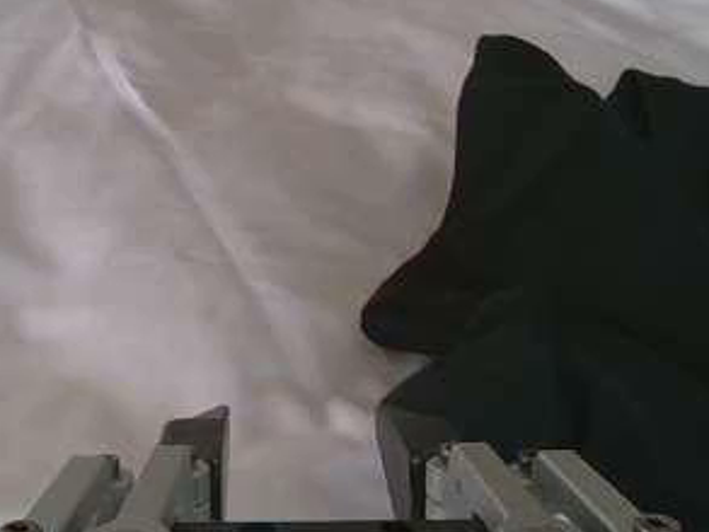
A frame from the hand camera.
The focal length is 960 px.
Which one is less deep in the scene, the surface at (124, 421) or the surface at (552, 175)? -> surface at (124, 421)
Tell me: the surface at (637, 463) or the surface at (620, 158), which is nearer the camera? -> surface at (637, 463)
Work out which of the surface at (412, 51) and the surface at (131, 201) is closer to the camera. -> surface at (131, 201)
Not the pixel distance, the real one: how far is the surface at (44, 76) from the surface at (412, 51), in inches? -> 9.2
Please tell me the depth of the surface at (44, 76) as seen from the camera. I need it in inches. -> 22.5
